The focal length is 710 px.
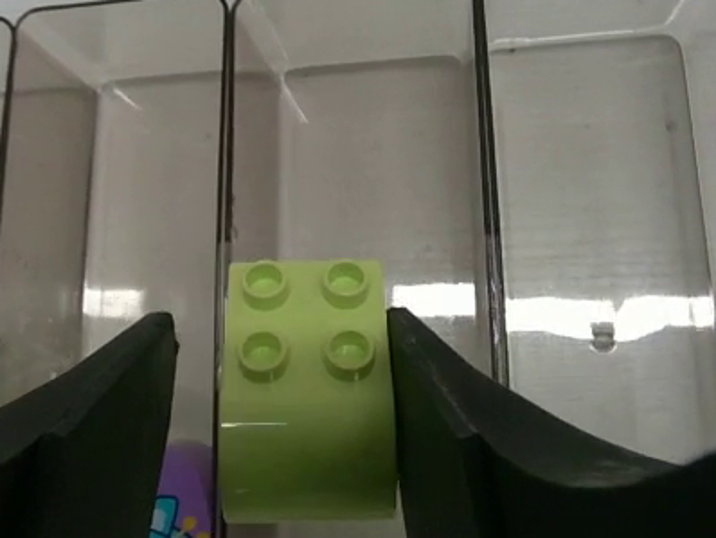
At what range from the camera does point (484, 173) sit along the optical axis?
0.678 feet

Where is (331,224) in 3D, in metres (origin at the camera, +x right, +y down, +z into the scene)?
(-0.010, -0.017, 0.271)

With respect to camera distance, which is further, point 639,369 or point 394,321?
point 639,369

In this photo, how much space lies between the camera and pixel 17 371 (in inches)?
9.30

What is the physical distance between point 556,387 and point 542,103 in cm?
10.4

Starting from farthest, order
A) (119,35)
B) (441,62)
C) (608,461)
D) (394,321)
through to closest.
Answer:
(441,62), (119,35), (394,321), (608,461)

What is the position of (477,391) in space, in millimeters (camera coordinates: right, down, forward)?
(16, 16, 99)

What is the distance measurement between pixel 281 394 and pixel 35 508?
0.181 feet

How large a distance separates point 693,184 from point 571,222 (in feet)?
0.145

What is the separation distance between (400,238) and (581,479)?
20.6 cm

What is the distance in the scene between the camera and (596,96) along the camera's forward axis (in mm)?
267

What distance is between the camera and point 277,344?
0.411 ft

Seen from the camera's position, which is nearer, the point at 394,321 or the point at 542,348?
the point at 394,321

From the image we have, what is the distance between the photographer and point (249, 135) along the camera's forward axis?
243mm

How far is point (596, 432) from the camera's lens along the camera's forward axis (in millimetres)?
250

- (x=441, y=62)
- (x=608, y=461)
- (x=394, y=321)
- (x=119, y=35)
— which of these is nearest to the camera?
(x=608, y=461)

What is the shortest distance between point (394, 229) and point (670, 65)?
0.385 feet

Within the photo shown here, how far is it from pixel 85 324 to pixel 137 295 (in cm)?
2.4

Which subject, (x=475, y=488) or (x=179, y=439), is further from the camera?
(x=179, y=439)

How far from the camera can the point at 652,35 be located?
26.8 cm

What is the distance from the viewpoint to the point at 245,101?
0.786 feet

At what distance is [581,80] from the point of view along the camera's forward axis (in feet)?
0.881

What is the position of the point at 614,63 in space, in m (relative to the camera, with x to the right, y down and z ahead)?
(0.095, -0.077, 0.268)
